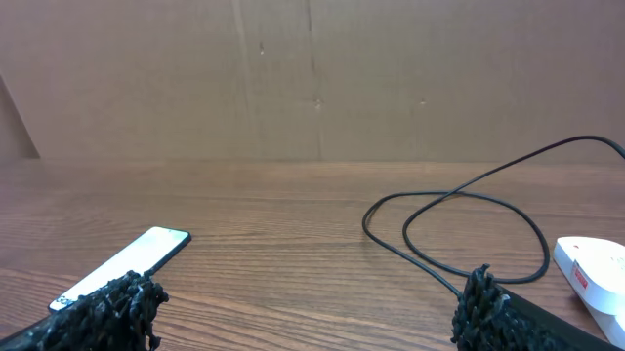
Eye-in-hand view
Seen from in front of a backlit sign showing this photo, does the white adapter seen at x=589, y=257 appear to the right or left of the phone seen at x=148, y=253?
right
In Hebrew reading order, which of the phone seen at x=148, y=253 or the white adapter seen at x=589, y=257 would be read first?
the white adapter
